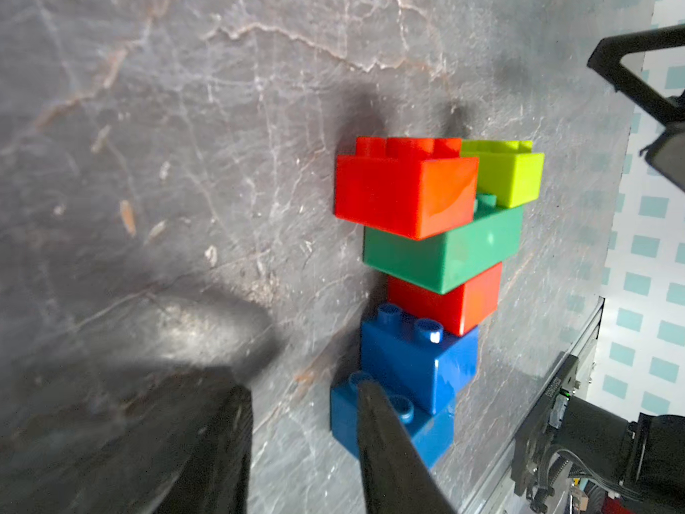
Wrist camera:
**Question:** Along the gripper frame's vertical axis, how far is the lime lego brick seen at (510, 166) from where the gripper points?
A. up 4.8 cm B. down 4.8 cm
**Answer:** A

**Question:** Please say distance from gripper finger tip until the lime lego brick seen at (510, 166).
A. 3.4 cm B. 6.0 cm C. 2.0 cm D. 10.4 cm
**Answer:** D

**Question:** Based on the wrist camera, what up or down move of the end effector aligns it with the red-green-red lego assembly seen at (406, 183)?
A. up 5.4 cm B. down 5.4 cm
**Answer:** A

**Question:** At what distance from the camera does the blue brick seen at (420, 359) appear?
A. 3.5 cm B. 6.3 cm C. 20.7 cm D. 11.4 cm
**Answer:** D

